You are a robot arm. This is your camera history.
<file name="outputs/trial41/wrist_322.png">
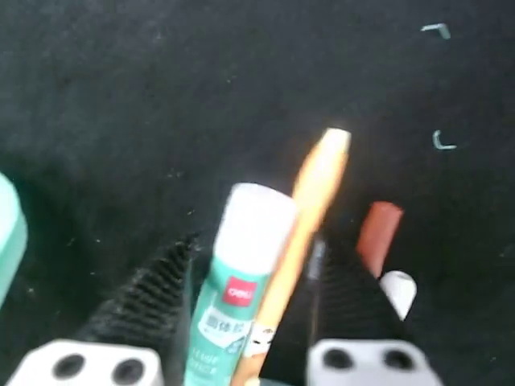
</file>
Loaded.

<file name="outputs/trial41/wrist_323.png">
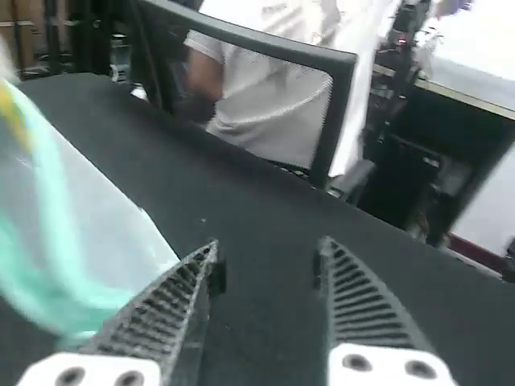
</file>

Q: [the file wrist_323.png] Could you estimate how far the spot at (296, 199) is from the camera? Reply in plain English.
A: Roughly 48.1 cm from the viewpoint.
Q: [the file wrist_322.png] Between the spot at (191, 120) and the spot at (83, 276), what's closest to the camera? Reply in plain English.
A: The spot at (191, 120) sits closer.
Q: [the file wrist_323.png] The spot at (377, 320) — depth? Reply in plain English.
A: Somewhere near 8.8 cm.
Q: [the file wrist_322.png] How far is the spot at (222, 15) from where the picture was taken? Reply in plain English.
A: Looks like 10.2 cm.
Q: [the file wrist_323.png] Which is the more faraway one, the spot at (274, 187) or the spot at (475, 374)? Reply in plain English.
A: I think the spot at (274, 187).
